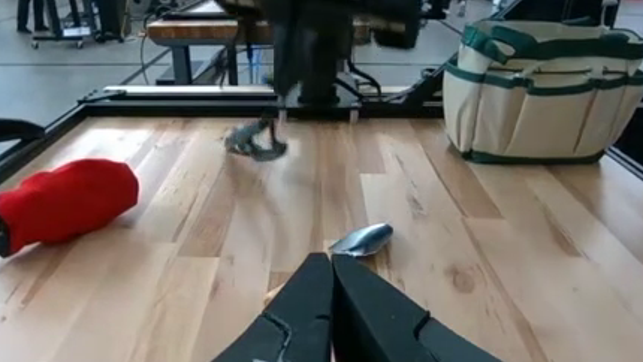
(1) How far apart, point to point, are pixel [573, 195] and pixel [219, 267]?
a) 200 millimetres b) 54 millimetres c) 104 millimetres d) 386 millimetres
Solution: d) 386 millimetres
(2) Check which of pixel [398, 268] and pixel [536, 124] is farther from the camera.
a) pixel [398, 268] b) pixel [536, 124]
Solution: b) pixel [536, 124]
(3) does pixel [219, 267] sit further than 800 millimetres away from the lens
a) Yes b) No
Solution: b) No
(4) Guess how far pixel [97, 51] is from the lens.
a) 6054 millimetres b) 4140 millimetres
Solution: b) 4140 millimetres
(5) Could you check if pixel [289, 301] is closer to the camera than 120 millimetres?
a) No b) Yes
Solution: b) Yes
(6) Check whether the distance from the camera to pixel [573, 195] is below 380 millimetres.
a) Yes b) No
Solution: b) No
